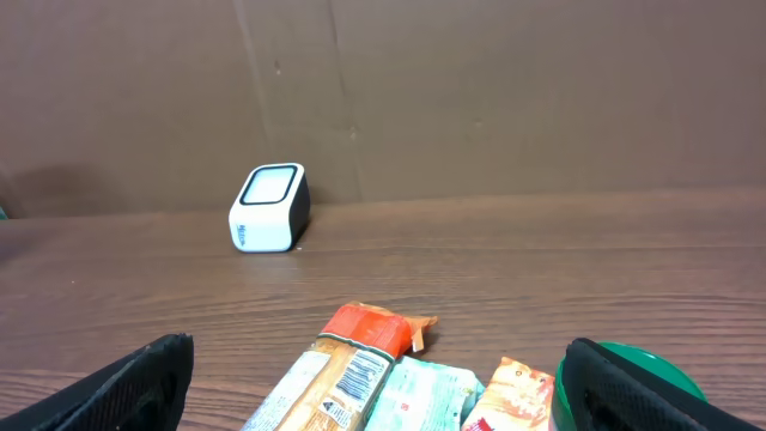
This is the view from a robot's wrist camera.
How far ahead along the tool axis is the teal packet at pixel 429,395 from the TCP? 4.8 inches.
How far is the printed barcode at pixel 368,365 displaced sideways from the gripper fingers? 0.4 inches to the left.
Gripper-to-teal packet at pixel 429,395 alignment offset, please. 1.3 inches to the right and 6.1 inches down.
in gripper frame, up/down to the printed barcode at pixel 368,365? 6.0 inches down.
